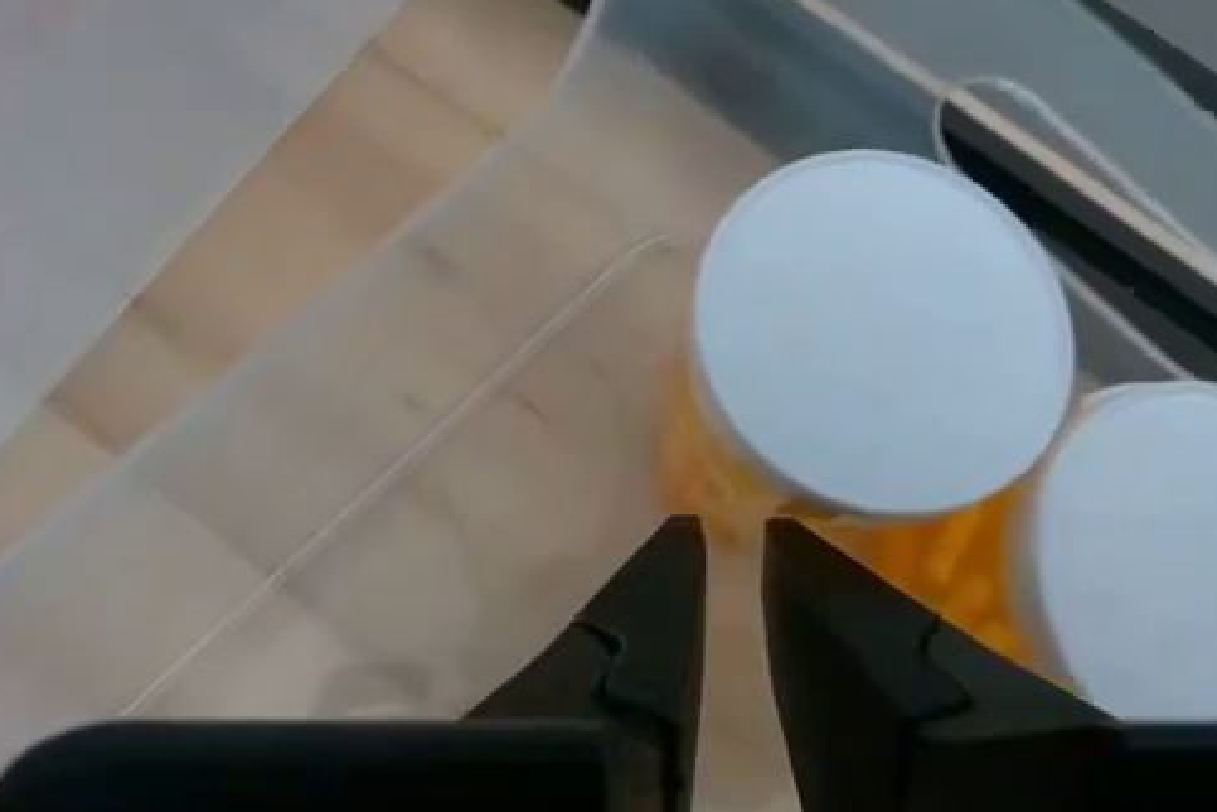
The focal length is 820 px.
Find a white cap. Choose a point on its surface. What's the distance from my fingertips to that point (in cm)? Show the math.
Where the fingertips would meet: at (744, 548), depth ≈ 10.9 cm
White cap: at (880, 306), depth ≈ 9.4 cm
Forward = object depth − fingertip depth = 9.4 − 10.9 = -1.5 cm
Right of the fingertips ≈ 1.4 cm
Down from the fingertips ≈ -3.0 cm
Straight-line distance = √(forward² + right² + down²) = √((-1.5)² + 1.4² + (-3.0)²) = 3.6 cm
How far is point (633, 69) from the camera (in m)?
0.179
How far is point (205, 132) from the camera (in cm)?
16.6
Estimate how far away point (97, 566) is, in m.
0.145
